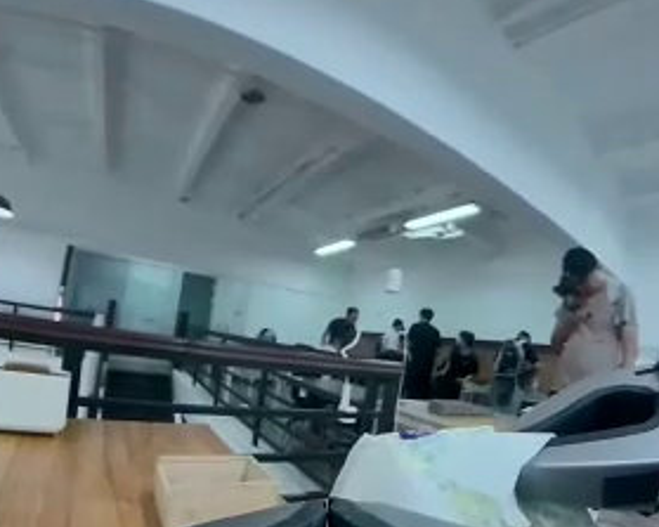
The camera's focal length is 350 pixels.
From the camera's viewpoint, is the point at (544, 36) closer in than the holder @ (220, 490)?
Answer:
No.
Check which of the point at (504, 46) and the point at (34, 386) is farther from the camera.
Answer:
The point at (504, 46).
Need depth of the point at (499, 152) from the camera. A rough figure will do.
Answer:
About 2.1 metres.
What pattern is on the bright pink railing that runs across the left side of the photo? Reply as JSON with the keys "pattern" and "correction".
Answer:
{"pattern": null, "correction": "The railing is dark, not bright pink, and no pattern can be seen on it."}
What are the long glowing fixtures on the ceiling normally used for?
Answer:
They are normally used to light up the room.
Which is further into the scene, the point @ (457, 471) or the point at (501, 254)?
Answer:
The point at (501, 254).
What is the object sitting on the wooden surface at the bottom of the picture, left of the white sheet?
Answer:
It is a light-coloured, open wooden box.
